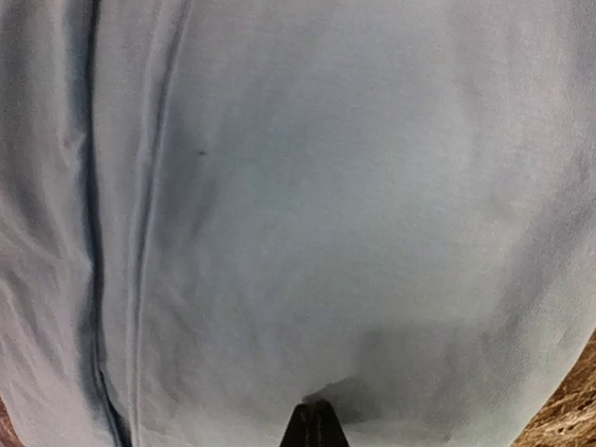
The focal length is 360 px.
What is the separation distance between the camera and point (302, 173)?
0.244 ft

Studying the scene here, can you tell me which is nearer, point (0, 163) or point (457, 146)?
point (457, 146)

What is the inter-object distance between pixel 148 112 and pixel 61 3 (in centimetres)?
4.5

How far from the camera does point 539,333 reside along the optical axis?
0.071 m

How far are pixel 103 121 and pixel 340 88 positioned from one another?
0.062m

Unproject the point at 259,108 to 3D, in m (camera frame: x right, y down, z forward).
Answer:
(-0.008, -0.024, 0.073)

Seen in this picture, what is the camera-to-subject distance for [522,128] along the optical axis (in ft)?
0.202

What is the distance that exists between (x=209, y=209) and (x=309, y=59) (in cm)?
4.0

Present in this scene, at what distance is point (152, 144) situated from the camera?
8.0 cm

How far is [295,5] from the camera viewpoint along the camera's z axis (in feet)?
0.211

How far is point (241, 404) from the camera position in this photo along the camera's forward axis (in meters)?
0.097

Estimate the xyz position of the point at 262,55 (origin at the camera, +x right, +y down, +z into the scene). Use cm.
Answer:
(-0.7, -3.4, 6.9)

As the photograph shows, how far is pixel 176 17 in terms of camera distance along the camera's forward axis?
0.228 ft

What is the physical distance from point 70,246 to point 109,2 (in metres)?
0.070

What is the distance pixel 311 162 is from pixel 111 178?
0.054 m

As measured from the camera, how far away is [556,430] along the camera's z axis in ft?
0.268

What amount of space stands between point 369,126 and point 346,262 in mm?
29

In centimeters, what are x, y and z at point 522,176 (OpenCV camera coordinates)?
(4.6, -1.0, 6.4)

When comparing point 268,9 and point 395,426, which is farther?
point 395,426

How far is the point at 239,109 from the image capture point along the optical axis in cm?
7.3
